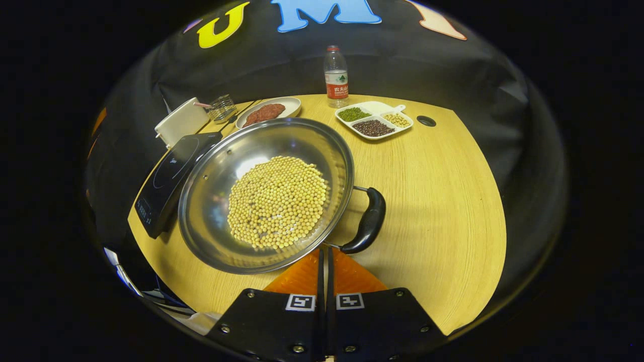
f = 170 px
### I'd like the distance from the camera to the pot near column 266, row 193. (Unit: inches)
9.3 inches.

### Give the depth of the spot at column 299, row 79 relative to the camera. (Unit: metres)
0.469 metres.

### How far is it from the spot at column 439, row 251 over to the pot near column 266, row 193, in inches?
10.6 inches.

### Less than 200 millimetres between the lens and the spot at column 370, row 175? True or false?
False.

